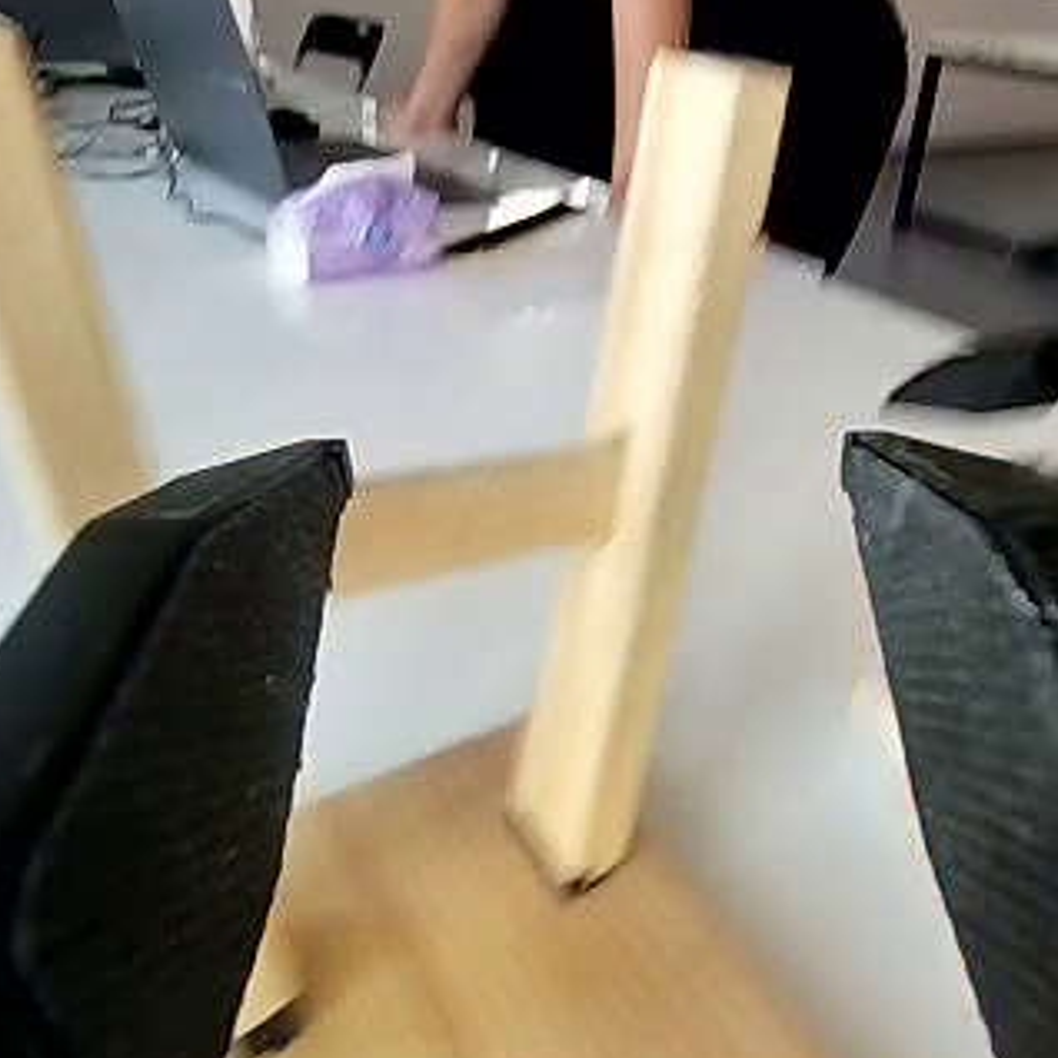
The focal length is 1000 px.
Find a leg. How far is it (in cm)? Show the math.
Pixel: (713, 118)
Opposite edges: (561, 884), (725, 62)
Span in the image = sqrt((725 - 561)^2 + (884 - 62)^2) = 838 px
True span ≈ 22.1 cm
Distance = focal length * true span / span in the image = 1000 * 22.1 / 838 = 26.4 cm
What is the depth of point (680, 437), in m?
0.257
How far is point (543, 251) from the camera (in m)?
0.939
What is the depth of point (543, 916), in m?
0.267
